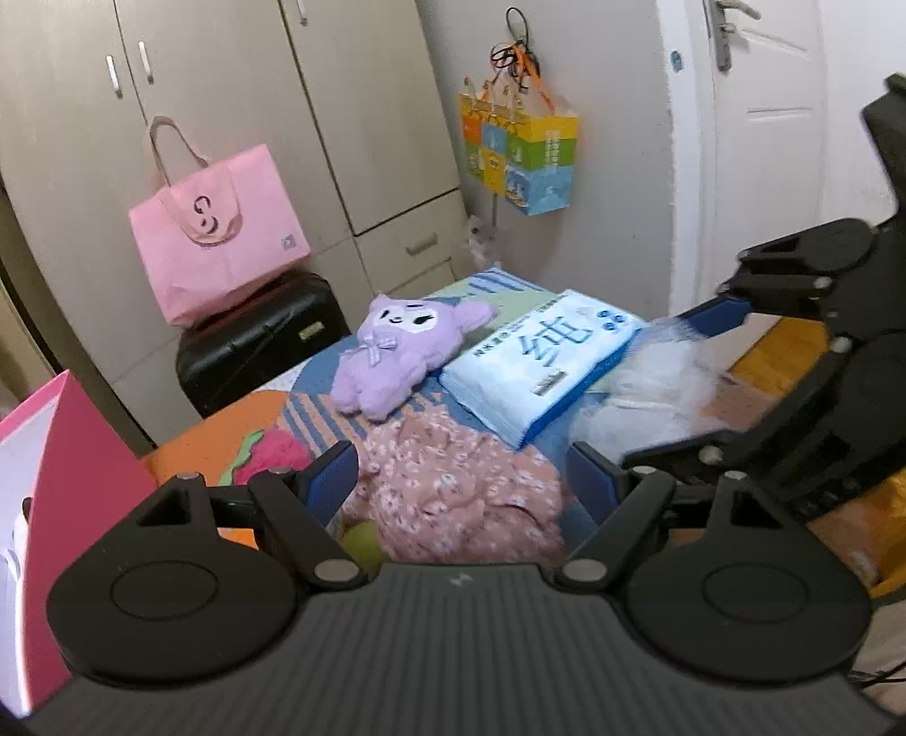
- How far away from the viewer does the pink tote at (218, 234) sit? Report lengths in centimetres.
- The camera is 67 centimetres from the pink tote at (218, 234).
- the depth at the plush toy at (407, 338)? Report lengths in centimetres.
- The plush toy at (407, 338) sits about 27 centimetres away.
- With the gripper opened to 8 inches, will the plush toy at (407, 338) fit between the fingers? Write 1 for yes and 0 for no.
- 1
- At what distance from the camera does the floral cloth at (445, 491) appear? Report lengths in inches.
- Somewhere near 6 inches.
